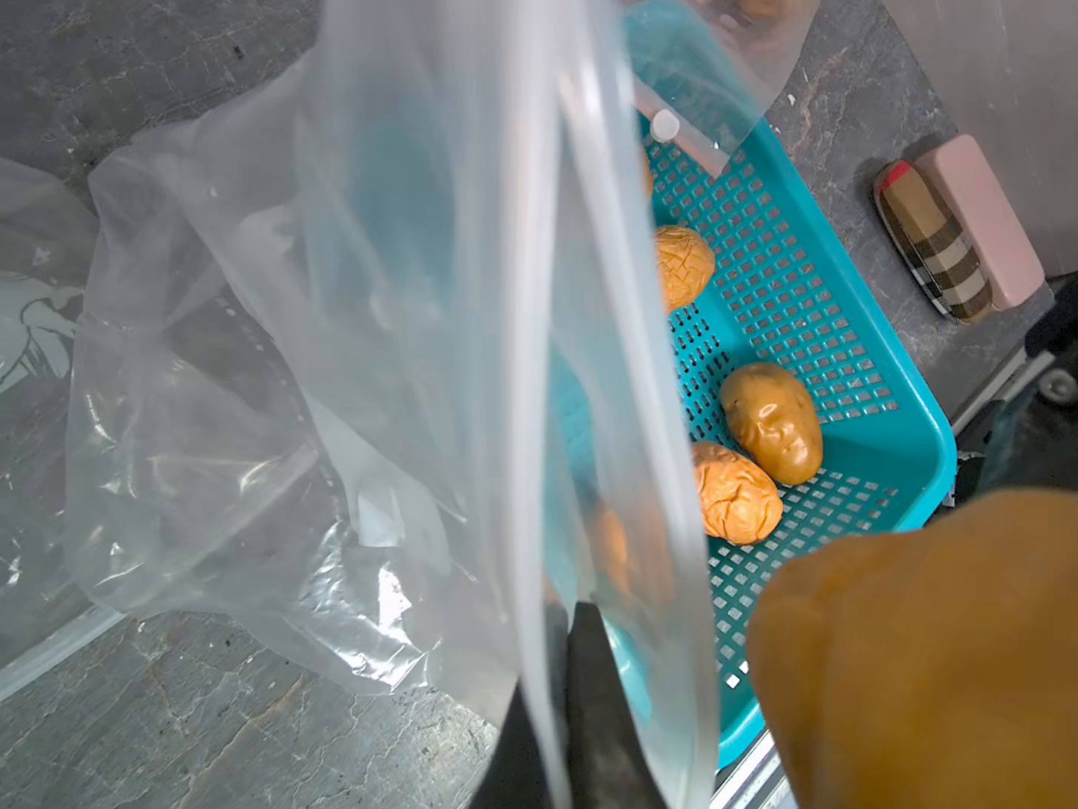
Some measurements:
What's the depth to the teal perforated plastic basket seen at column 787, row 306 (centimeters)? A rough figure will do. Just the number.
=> 36
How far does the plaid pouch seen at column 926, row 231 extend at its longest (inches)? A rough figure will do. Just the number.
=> 6
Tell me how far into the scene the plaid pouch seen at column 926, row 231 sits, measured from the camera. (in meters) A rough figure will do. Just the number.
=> 0.46
